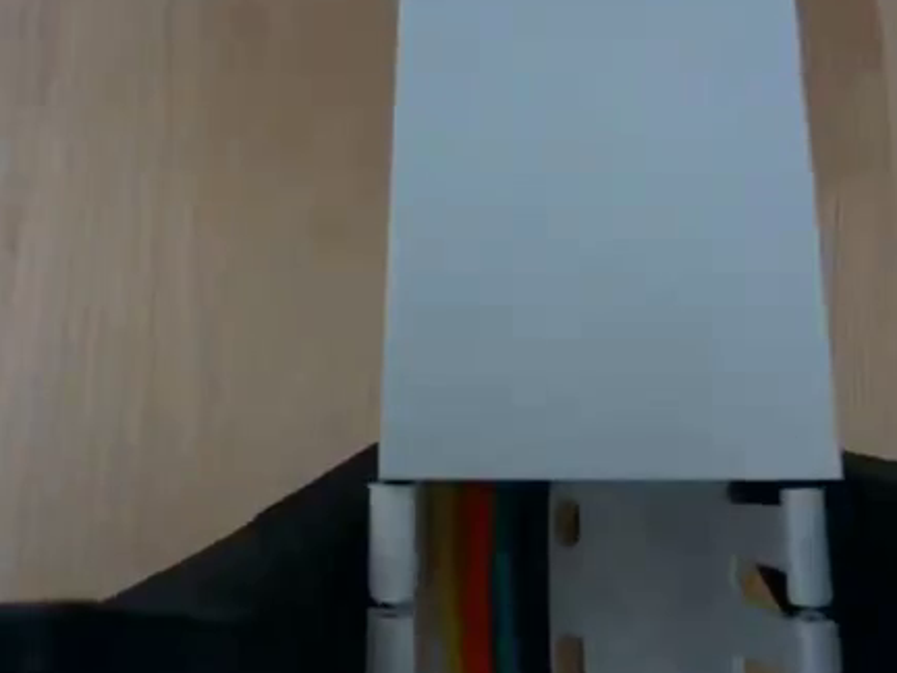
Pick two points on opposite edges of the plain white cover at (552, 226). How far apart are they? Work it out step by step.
Physical size ≈ 5.0 cm
Endpoints: (391, 226), (814, 226)
Size in pixels = 814 - 391 = 423 px
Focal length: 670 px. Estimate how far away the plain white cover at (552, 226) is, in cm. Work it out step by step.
Depth = focal length · physical size / size in pixels = 670 · 5.0 / 423 = 7.9 cm
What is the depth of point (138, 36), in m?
0.140
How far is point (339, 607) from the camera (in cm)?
6.7
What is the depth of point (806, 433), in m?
0.074
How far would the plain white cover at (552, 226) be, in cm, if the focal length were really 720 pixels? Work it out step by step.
Depth = focal length · physical size / size in pixels = 720 · 5.0 / 423 = 8.5 cm
